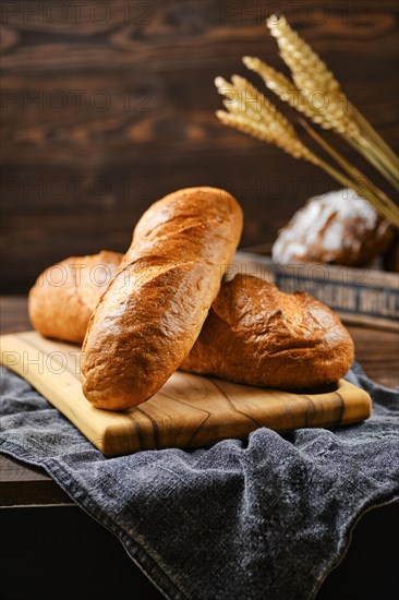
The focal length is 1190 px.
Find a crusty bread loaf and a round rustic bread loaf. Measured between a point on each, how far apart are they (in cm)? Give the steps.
Crusty bread loaf: at (158, 297), depth ≈ 114.7 cm
Round rustic bread loaf: at (333, 231), depth ≈ 155.7 cm
Difference in the image plane ≈ 23.1 cm
Depth difference = 155.7 − 114.7 = 41.0 cm
Distance = √(difference in the image plane² + depth difference²) = √(23.1² + 41.0²) = 47.1 cm
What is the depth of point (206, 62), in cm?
188.2
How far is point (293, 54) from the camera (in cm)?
136.3
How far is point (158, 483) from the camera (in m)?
1.023
